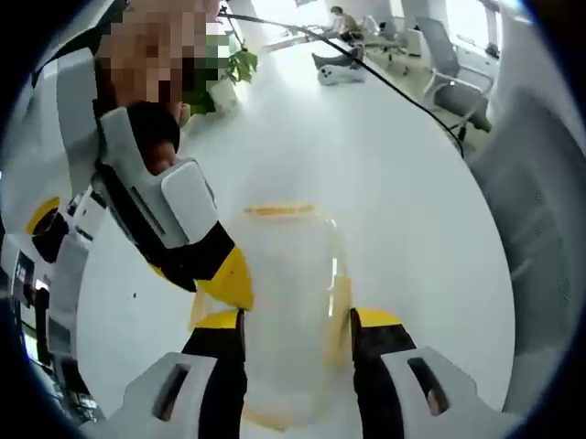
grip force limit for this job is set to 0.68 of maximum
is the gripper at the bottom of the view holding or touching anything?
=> looks like a clear plastic container between its fingers
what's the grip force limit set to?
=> 0.68 of maximum
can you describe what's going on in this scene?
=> a gripper with yellow-tipped fingers is over a white table with a clear plastic container in front of it, and another yellow-tipped gripper reaches in from the left. further back there's a green plant, some office chairs and a person sitting at a desk. it looks like a bright office.
Is the distance from the camera to the potted plant at column 229, row 69 greater than the distance to the white table at column 404, row 201?
=> Yes.
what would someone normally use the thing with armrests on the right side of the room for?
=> it's an office chair, so it's for sitting on, usually at a desk.
How distant is the point at column 417, row 242 from the point at column 394, row 161?
=> Around 12.8 cm.
Need depth of the point at column 351, row 210 from the camera.
=> Around 22.8 cm.
